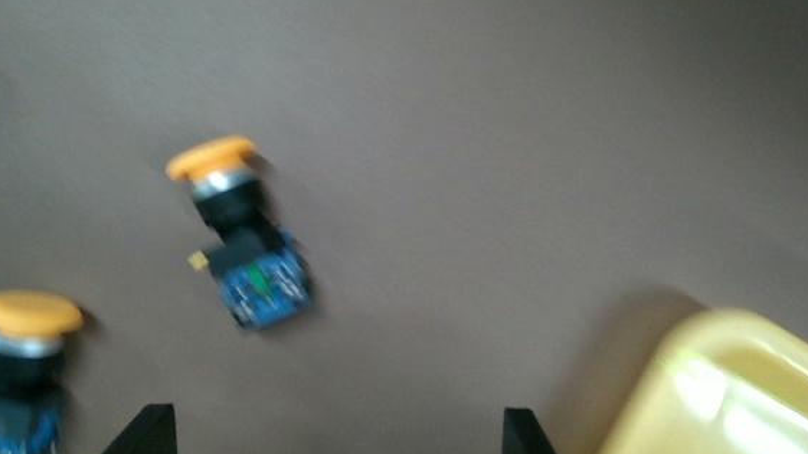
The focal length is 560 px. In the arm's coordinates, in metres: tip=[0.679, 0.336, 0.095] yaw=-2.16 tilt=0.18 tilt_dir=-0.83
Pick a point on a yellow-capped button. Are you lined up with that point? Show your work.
Yellow-capped button: at (20, 314)
Going straight down, the gripper lands at: (347, 356)
Error right in the picture ≈ -0.136 m
Error up in the picture ≈ 0.024 m
Picture right, in the arm's axes = (cos(yaw), sin(yaw)) = (cos(-2.16), sin(-2.16)) = (-0.556, -0.831)
Picture up, in the arm's axes = (-sin(yaw), cos(yaw)) = (0.831, -0.556)
Move = error right × picture right + error up × picture up = -0.136 × (-0.556, -0.831) + 0.024 × (0.831, -0.556) = (0.096, 0.100) m
New position = tip + move = (0.679, 0.336) + (0.096, 0.100) = (0.775, 0.436) m
Distance to move = √(0.096² + 0.100²) = 0.139 m
Lined up (within 0.02 m)? 0.139 ≥ 0.02, so no
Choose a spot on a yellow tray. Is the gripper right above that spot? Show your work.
Yellow tray: at (728, 424)
Going straight down, the gripper lands at: (347, 356)
Error right in the picture ≈ 0.186 m
Error up in the picture ≈ -0.038 m
Picture right, in the arm's axes = (cos(yaw), sin(yaw)) = (cos(-2.16), sin(-2.16)) = (-0.556, -0.831)
Picture up, in the arm's axes = (-sin(yaw), cos(yaw)) = (0.831, -0.556)
Move = error right × picture right + error up × picture up = 0.186 × (-0.556, -0.831) + (-0.038) × (0.831, -0.556) = (-0.135, -0.133) m
New position = tip + move = (0.679, 0.336) + (-0.135, -0.133) = (0.544, 0.203) m
Distance to move = √((-0.135)² + (-0.133)²) = 0.190 m
Lined up (within 0.02 m)? 0.190 ≥ 0.02, so no
